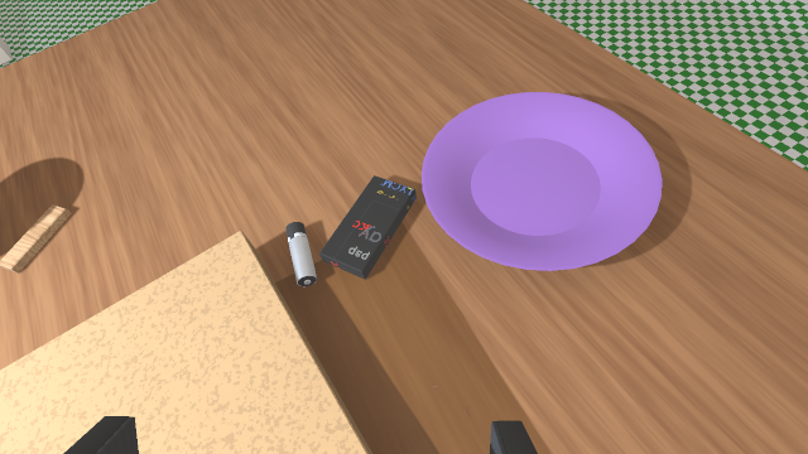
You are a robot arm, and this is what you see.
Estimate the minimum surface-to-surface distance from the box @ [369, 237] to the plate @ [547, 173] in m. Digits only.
0.01
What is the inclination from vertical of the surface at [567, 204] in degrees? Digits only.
90
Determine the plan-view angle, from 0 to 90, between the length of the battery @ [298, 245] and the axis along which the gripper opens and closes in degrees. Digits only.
72
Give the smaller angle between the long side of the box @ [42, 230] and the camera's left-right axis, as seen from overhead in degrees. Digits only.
69
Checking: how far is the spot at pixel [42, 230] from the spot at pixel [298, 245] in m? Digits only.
0.23
